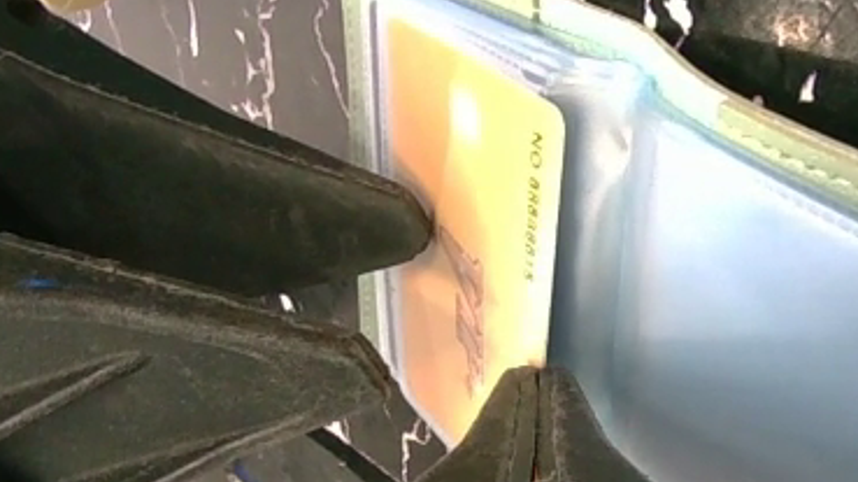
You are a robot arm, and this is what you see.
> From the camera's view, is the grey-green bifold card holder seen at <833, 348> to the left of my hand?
no
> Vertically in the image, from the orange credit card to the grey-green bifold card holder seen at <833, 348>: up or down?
down
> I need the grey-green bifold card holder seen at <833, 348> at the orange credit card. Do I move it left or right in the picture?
left
